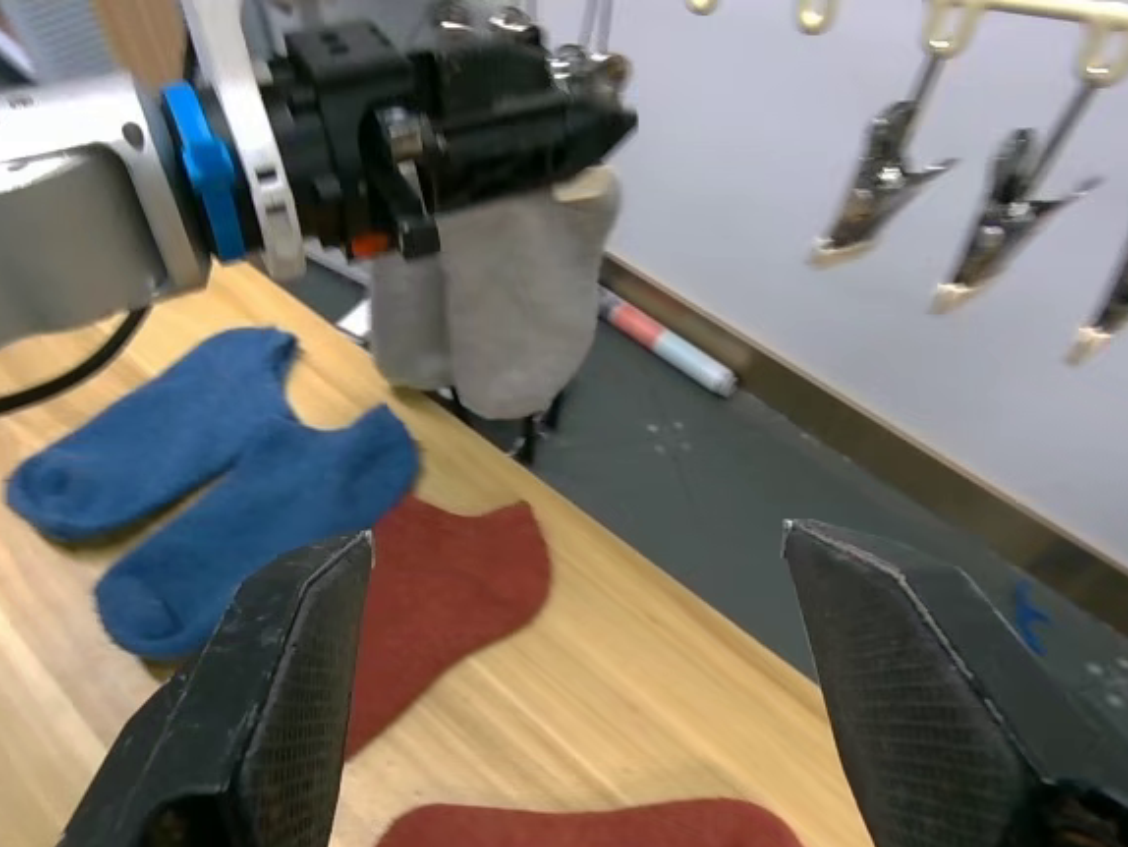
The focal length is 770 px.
Horizontally, relative to the blue sock seen at column 179, row 431, is the rust-red sock seen at column 458, row 580 left or right in the picture?
=> Right.
To get to the light grey sock seen at column 519, row 256 in this view, which way must the blue sock seen at column 179, row 431 slide, left or right?
=> Right.
Using the blue sock seen at column 179, row 431 as the origin, is the rust-red sock seen at column 458, row 580 up or down along the image's vertical axis?
=> Down.
